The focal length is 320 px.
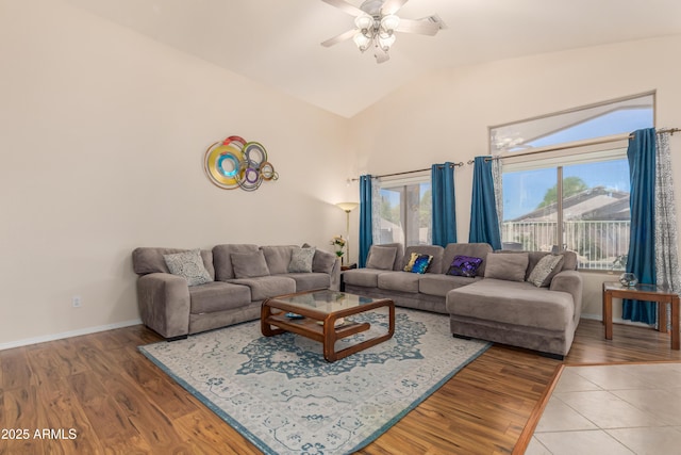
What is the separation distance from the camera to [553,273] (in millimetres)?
3447

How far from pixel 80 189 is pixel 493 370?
4.33m

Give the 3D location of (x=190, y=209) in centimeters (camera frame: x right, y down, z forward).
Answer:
(-199, -24, 433)

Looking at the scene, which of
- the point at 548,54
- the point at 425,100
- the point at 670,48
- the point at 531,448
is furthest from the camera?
the point at 425,100

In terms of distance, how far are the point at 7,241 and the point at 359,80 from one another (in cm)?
489

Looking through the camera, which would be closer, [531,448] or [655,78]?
[531,448]

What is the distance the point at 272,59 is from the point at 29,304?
3.98m

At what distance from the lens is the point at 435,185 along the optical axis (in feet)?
17.1

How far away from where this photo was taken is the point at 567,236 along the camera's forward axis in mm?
4250

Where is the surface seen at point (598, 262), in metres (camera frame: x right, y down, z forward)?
(3.19, 0.43, 4.02)

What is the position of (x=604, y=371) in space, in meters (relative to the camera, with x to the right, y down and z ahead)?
(2.05, 1.11, 2.51)

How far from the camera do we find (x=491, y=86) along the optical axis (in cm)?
477

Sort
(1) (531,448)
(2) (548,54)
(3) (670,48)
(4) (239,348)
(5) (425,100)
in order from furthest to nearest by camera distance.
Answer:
1. (5) (425,100)
2. (2) (548,54)
3. (3) (670,48)
4. (4) (239,348)
5. (1) (531,448)

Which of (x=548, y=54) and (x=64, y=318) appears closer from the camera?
(x=64, y=318)

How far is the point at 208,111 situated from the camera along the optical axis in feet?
14.8

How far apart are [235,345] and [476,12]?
4234mm

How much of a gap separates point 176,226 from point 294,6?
117 inches

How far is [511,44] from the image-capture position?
4105 millimetres

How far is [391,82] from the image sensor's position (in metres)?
5.68

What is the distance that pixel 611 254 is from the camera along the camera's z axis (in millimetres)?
3939

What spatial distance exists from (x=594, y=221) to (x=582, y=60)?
6.54 feet

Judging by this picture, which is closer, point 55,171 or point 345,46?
point 55,171

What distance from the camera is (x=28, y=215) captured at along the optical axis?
315cm
